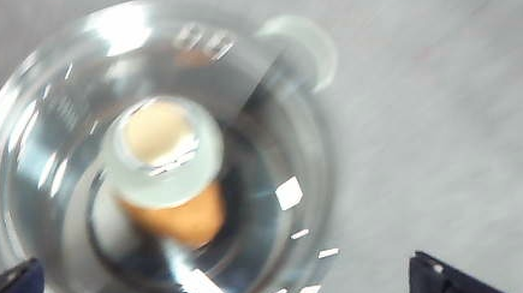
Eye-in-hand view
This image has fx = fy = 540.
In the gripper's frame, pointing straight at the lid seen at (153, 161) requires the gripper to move down.
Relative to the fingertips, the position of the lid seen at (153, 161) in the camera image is higher.
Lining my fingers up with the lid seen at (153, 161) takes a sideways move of 40 mm left.
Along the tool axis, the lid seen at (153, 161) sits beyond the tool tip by 161 mm.
